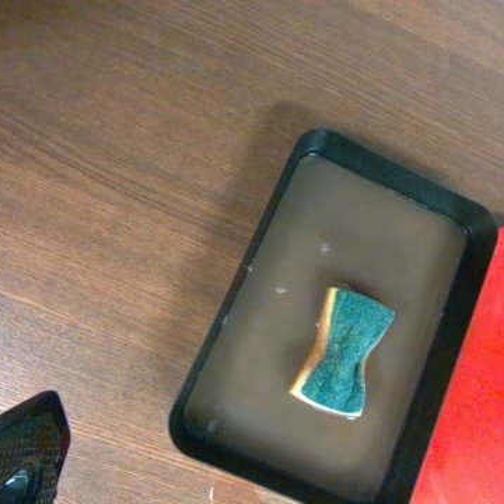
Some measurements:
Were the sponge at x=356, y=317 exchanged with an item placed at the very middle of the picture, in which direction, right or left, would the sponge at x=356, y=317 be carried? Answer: Left
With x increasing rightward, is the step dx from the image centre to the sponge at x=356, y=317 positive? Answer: Yes
